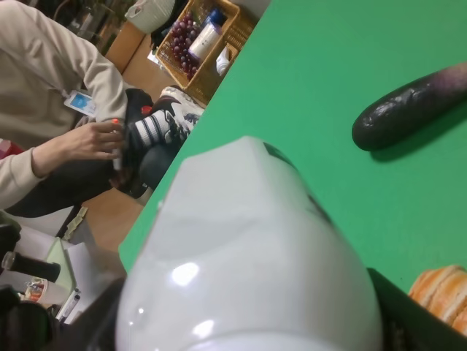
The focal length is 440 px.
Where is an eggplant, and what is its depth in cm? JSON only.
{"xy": [414, 105], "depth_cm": 38.4}
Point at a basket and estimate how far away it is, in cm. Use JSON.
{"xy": [237, 28], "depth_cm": 103.9}
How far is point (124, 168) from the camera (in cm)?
118.5
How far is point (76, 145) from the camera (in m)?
0.866
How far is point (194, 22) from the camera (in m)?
1.213
